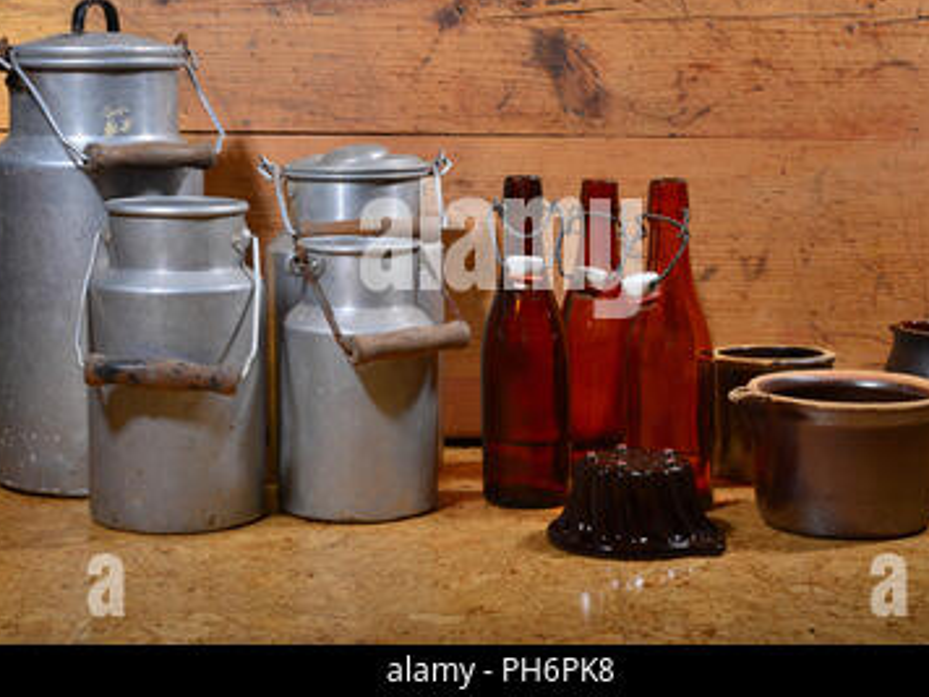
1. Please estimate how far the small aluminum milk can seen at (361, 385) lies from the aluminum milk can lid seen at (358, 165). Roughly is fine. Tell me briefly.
Looks like 0.2 meters.
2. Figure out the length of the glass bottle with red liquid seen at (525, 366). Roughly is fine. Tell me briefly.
Looks like 0.3 meters.
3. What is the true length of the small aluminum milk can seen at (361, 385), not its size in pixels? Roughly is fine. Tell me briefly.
around 0.2 meters
